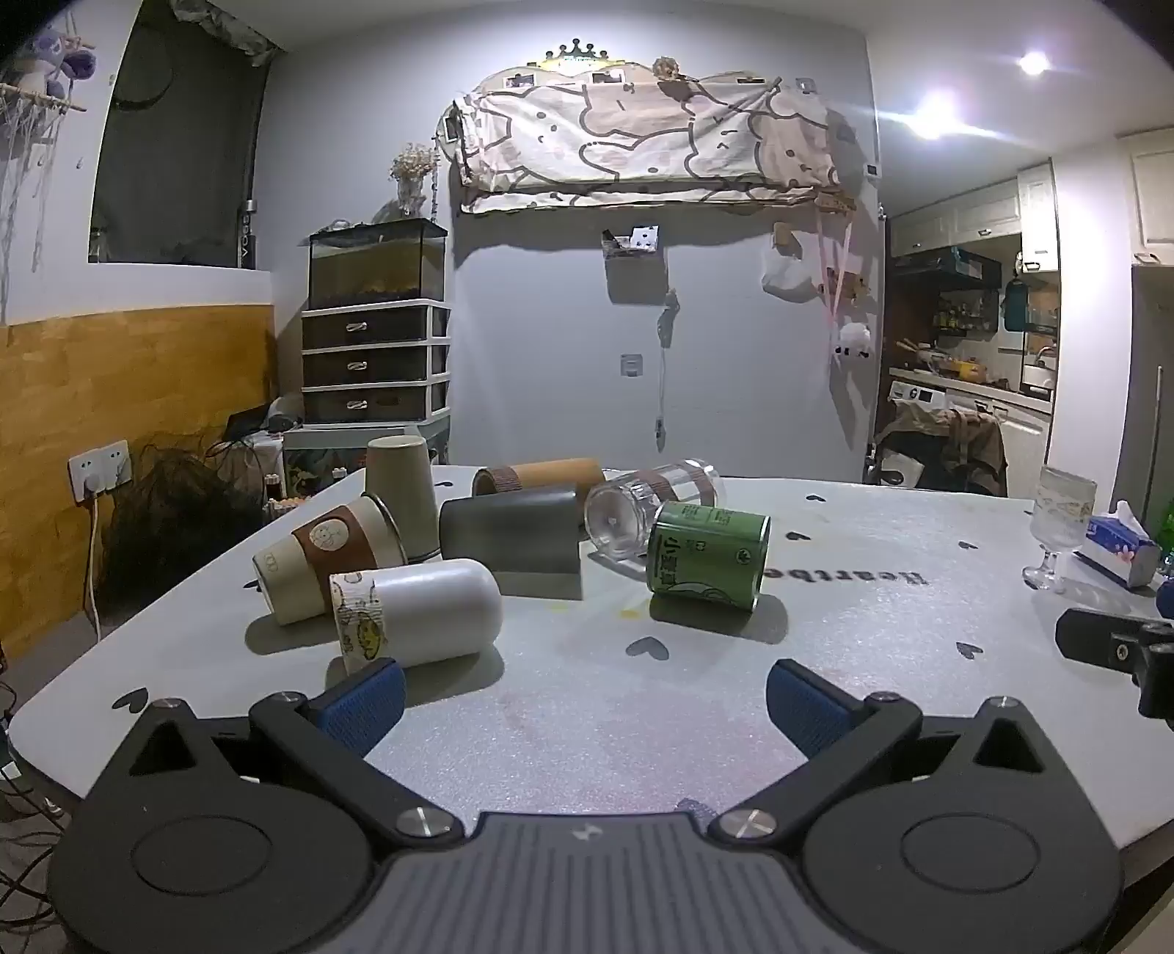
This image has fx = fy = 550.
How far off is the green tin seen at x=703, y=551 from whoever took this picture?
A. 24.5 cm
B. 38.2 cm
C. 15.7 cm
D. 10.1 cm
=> B.
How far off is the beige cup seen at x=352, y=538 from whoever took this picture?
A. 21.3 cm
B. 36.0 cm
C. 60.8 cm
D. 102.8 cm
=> B.
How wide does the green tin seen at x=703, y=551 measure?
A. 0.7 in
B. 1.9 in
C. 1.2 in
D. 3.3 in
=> D.
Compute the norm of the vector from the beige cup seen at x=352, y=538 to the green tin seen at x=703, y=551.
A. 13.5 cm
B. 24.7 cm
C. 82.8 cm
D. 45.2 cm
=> B.
